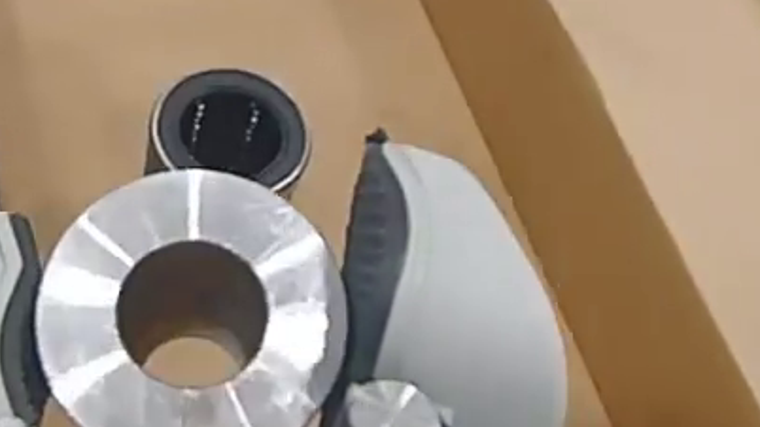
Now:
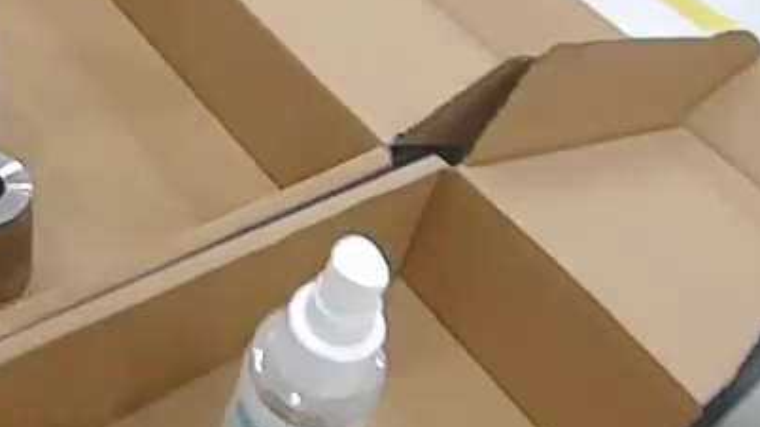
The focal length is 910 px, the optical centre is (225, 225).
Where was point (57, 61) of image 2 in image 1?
[365, 131]
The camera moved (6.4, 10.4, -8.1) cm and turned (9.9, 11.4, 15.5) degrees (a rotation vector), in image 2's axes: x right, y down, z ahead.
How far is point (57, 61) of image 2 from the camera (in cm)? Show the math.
Same point in image 1: (365, 131)
Lens distortion: small
Without the rotation = (365, 131) rotated by (-9.9, -11.4, -15.5) degrees = (176, 278)
Disparity in y = 278 − 61 = 217 px
Pixels from centre = 278 − 225 = 53 px
Depth = (focal length × move down − pixels from centre × move ahead) ÷ disparity = (910 × 10.4 − 53 × (-8.1)) ÷ 217 = (9464 − (-429.3)) ÷ 217 = 9893.3 ÷ 217 = 45.6 cm
